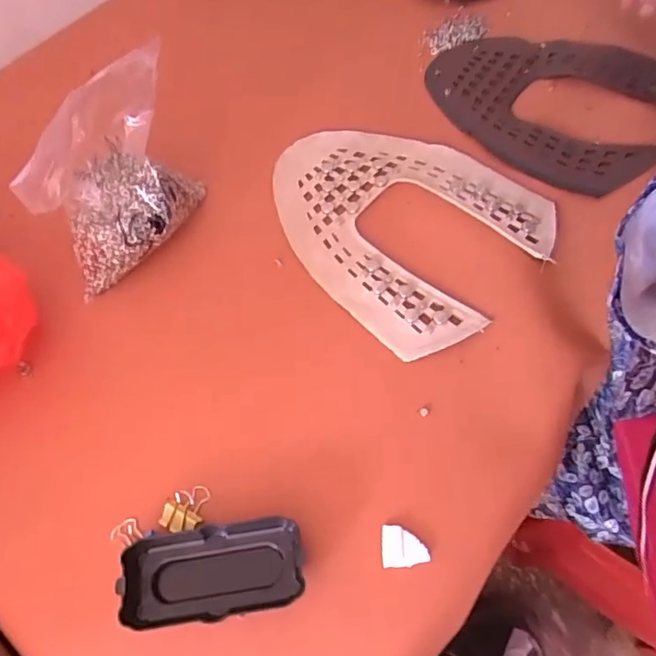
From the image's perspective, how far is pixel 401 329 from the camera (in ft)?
1.388

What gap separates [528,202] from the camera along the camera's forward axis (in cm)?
46.4

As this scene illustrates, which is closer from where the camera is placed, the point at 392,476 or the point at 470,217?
the point at 392,476

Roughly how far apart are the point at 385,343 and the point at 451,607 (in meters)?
0.188

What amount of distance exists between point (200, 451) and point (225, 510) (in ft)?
0.182

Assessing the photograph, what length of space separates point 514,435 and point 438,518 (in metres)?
0.079

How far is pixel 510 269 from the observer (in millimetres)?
433

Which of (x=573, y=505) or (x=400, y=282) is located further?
(x=573, y=505)

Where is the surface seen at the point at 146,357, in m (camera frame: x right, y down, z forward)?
(-0.151, 0.024, 0.445)

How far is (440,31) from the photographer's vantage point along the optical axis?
1.868ft

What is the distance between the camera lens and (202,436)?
0.406m

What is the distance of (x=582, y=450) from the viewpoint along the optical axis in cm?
49.2

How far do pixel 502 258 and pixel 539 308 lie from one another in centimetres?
5.3

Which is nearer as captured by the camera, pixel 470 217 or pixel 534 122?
pixel 470 217

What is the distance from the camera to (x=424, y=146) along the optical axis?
507 mm

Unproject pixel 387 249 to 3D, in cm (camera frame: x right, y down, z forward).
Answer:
(5.2, -6.7, 45.9)

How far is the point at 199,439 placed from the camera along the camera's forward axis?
40.5 centimetres

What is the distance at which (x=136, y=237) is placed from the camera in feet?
1.410

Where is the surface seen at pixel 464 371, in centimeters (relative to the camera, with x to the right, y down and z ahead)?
(10.3, 3.3, 40.2)

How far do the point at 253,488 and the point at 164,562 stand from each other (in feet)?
0.235

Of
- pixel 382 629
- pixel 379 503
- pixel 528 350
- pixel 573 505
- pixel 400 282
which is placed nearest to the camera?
pixel 382 629

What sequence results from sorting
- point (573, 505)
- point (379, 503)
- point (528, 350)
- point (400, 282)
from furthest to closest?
point (573, 505)
point (400, 282)
point (528, 350)
point (379, 503)

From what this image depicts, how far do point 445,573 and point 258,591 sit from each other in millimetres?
117
